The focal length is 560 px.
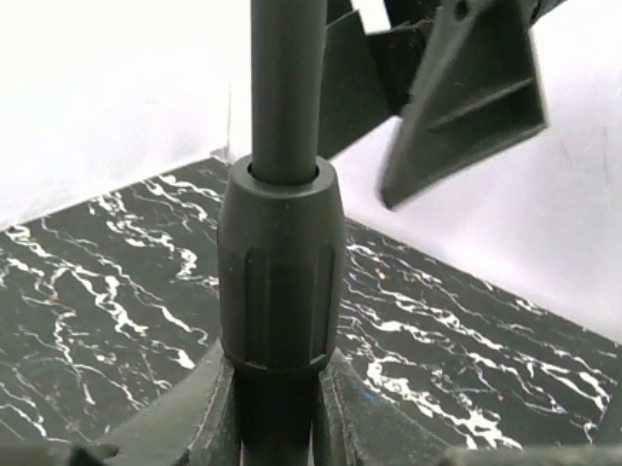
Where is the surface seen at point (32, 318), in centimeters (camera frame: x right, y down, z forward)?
(-29.9, 9.2, 57.9)

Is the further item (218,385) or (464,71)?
(464,71)

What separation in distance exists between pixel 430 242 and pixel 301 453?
709 mm

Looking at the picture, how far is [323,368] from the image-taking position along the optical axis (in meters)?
0.11

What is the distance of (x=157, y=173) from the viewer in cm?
91.2

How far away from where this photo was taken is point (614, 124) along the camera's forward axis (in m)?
0.63

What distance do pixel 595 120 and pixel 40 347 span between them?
64.2 centimetres

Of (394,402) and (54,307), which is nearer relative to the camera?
(394,402)

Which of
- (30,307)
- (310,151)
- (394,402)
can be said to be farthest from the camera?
(30,307)

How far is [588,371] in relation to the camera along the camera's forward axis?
629mm

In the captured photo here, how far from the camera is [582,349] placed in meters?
0.66

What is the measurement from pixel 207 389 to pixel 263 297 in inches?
0.78

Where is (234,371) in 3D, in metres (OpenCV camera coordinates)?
(-0.015, 0.028, 0.111)

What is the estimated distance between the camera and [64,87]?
28.64 inches

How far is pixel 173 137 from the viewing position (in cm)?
91.5

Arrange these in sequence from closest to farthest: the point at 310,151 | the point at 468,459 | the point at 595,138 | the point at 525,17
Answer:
the point at 468,459
the point at 310,151
the point at 525,17
the point at 595,138

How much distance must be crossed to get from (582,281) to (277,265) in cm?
70.6

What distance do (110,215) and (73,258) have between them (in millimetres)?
112

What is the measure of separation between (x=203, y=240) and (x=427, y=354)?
0.33 metres

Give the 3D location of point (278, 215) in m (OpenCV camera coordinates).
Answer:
(-0.005, -0.003, 0.091)

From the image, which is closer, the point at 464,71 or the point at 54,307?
the point at 464,71

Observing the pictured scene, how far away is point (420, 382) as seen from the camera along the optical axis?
1.889 feet

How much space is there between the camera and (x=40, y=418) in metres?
0.47
